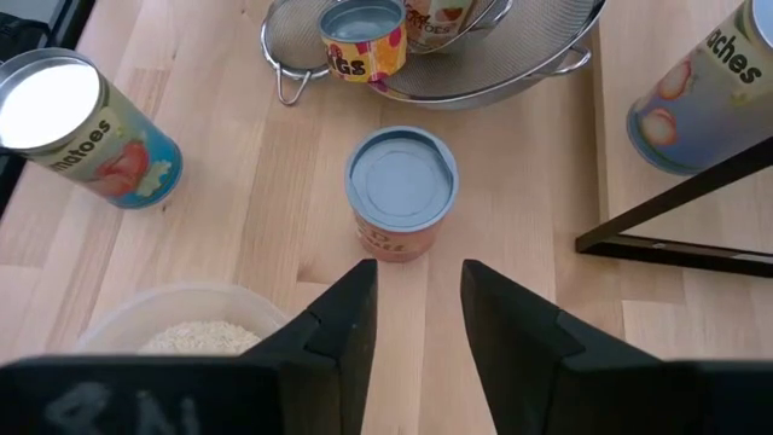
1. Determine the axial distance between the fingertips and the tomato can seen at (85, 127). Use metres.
Approx. 0.125 m
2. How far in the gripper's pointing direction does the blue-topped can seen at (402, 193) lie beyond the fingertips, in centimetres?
Approx. 11.6 cm
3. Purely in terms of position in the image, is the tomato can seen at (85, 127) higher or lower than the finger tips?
Higher
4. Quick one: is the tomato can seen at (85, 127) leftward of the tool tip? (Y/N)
Y
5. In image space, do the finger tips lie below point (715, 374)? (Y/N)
N
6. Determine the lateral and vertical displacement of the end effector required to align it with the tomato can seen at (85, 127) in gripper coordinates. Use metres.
Left: 0.180 m and up: 0.027 m
